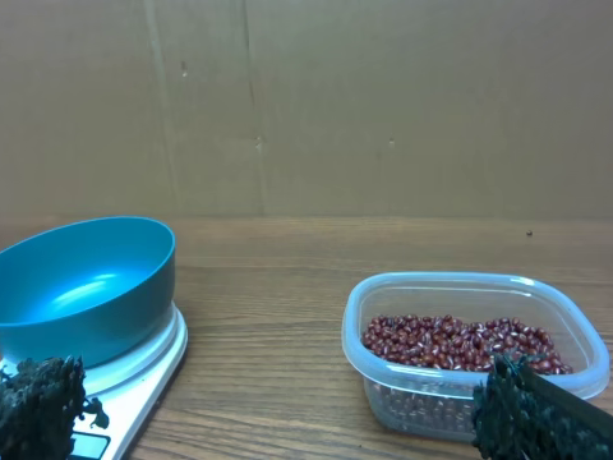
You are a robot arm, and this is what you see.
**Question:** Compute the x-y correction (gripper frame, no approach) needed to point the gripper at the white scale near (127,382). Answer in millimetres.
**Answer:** You'd move 123 millimetres left and 168 millimetres down.

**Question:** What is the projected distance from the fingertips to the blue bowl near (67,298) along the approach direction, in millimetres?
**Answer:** 258 millimetres or so.

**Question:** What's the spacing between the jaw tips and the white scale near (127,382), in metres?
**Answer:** About 0.266 metres.

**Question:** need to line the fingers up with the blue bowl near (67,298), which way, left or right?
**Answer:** I'd say left.

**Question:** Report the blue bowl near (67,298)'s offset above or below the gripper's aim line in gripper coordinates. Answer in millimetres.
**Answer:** You'd move 154 millimetres down.

